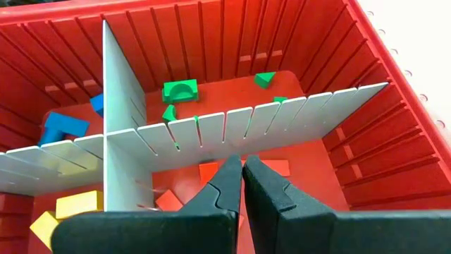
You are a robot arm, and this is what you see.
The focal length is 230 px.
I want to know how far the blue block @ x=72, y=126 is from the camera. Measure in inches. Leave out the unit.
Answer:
12.6
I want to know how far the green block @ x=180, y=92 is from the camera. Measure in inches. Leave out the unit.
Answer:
13.8
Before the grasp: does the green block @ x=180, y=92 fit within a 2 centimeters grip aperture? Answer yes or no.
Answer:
No
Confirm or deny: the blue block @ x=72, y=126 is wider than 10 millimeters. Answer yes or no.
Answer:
Yes
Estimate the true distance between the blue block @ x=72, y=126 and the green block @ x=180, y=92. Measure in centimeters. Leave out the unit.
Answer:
15.9
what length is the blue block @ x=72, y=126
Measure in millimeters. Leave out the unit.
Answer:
55
